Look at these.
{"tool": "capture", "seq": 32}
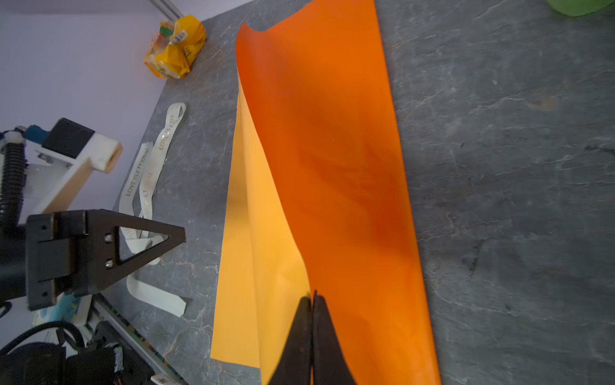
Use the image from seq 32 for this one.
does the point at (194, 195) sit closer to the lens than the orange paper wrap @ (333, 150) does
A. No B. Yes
A
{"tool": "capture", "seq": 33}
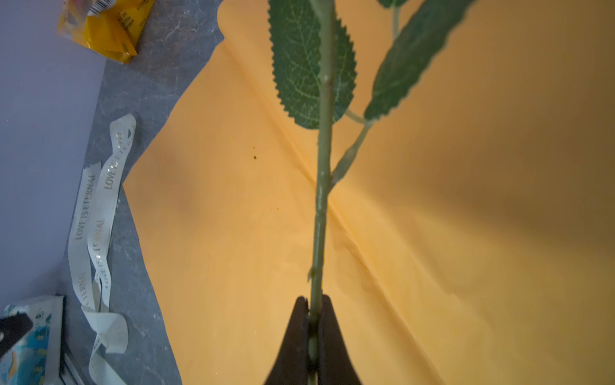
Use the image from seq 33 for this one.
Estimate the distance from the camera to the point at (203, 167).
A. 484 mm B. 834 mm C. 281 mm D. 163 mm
C
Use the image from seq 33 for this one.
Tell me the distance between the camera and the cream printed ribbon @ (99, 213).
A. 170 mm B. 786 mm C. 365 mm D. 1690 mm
C
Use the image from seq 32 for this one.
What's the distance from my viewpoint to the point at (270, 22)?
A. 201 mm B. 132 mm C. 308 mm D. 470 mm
D
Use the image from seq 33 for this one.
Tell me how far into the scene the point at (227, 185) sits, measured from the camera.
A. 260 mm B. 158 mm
A
